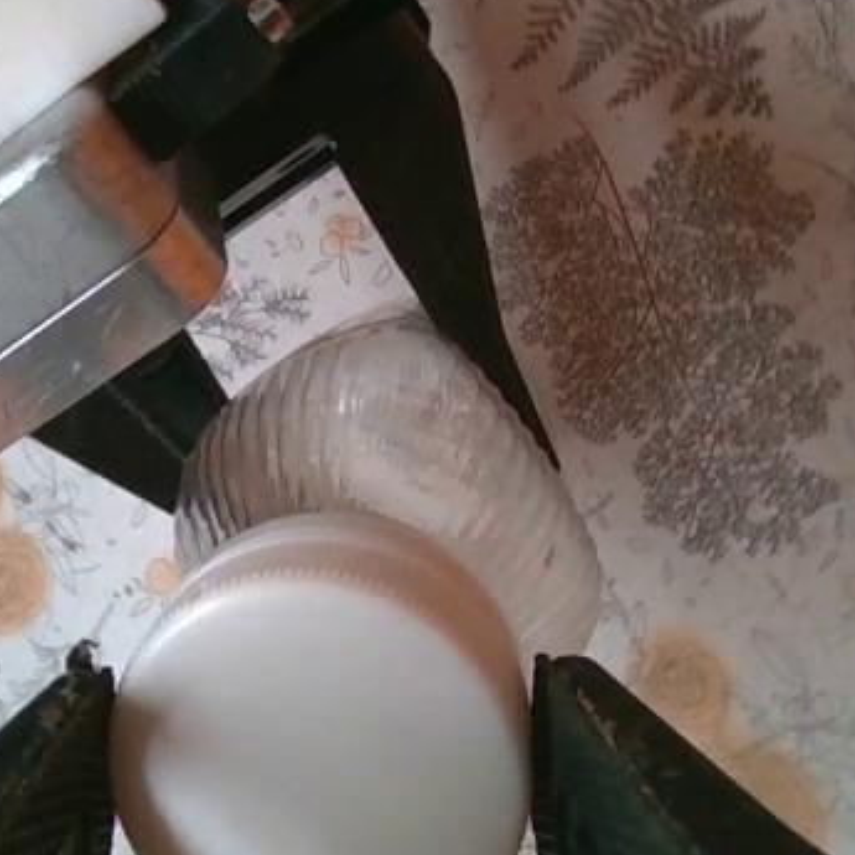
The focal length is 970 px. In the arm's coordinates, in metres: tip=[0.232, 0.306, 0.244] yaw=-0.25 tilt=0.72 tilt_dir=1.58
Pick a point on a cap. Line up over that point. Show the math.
Cap: at (323, 737)
Spot straight below the gripper: (323, 711)
Offset right in the image ≈ 0.003 m
Offset up in the image ≈ -0.001 m
Image right, in the arm's axes = (cos(yaw), sin(yaw)) = (cos(-0.25), sin(-0.25)) = (0.969, -0.247)
Image up, in the arm's axes = (-sin(yaw), cos(yaw)) = (0.247, 0.969)
Move = offset right × image right + offset up × image up = 0.003 × (0.969, -0.247) + (-0.001) × (0.247, 0.969) = (0.003, -0.002) m
New position = tip + move = (0.232, 0.306) + (0.003, -0.002) = (0.235, 0.304) m
Distance to move = √(0.003² + (-0.002)²) = 0.004 m
Lined up already (within 0.02 m)? 0.004 < 0.02, so yes
